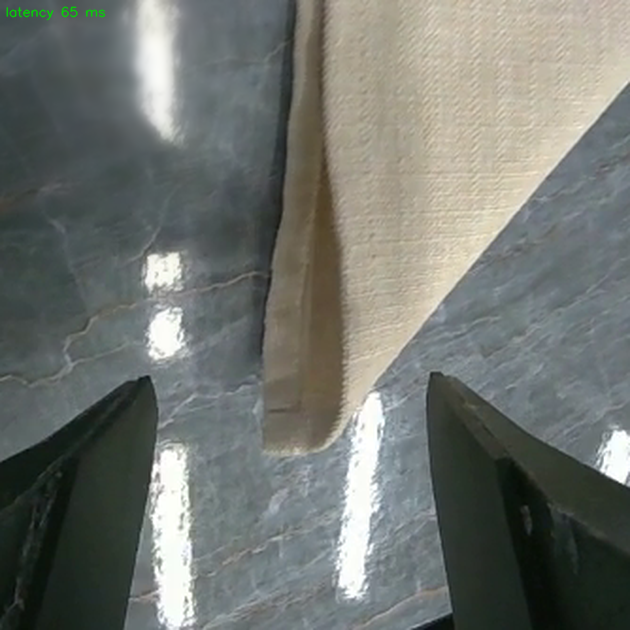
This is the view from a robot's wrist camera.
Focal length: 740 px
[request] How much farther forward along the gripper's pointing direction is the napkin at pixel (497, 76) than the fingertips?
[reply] 74 millimetres
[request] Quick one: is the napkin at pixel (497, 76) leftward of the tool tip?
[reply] No
